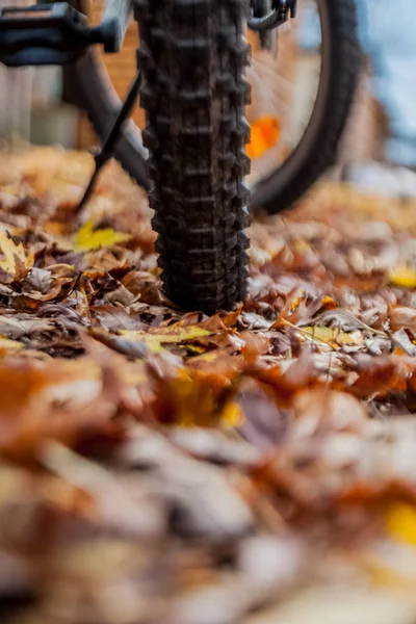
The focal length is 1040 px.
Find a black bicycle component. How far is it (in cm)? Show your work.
Location: (111, 139)
Edge pixels: (78, 212), (139, 73)
Size in the image = √((139 − 78)² + (212 − 73)²) = 152 px
Real size ≈ 19.0 cm
Depth = focal length × real size ÷ size in the image = 1040 × 19.0 ÷ 152 = 130.0 cm
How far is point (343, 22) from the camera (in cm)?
134.4
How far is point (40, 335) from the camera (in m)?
0.95
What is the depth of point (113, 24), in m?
0.98
